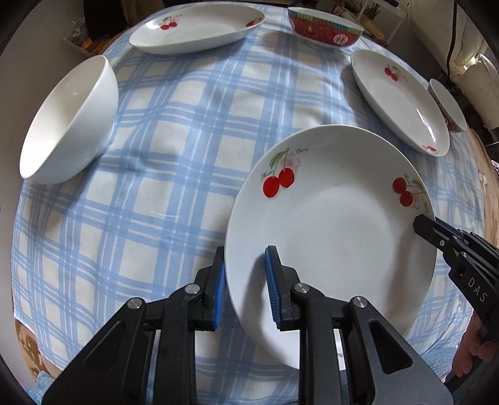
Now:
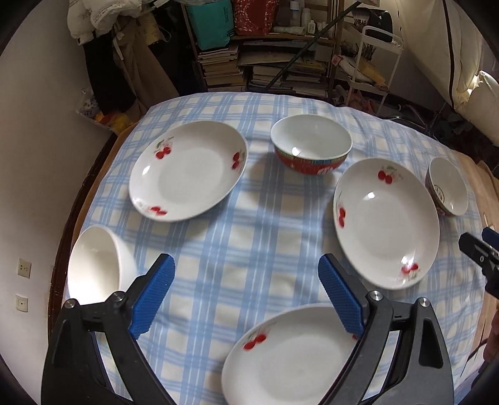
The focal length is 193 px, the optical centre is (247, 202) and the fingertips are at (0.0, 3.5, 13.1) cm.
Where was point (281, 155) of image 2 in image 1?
[300, 18]
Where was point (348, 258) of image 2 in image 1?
[377, 105]
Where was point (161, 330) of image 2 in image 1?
[131, 183]
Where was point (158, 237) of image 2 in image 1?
[152, 77]
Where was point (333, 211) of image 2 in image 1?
[353, 69]
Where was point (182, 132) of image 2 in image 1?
[191, 12]
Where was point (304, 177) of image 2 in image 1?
[316, 49]
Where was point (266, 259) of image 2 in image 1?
[286, 92]
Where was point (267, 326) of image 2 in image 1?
[295, 154]
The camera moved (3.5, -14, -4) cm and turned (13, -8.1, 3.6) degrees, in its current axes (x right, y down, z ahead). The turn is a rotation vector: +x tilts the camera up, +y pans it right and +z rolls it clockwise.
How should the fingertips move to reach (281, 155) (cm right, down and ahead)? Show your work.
Same point in image 1: (300, 18)
Lens distortion: too large to triangulate
Estimated depth ≈ 23.2 cm
Right of the camera ≈ 4.3 cm
Down from the camera ≈ -5.8 cm
Offset = (right, down, depth) - fingertips = (4.3, -5.8, 23.2) - (0.0, 3.5, 13.1) = (4.3, -9.3, 10.1) cm
Between the fingers? no
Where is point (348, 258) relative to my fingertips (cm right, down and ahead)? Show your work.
Same point in image 1: (377, 105)
Lens distortion: too large to triangulate
Estimated depth ≈ 18.7 cm
Right of the camera ≈ 11.3 cm
Down from the camera ≈ 6.2 cm
Offset = (right, down, depth) - fingertips = (11.3, 6.2, 18.7) - (0.0, 3.5, 13.1) = (11.3, 2.7, 5.6) cm
Between the fingers? no
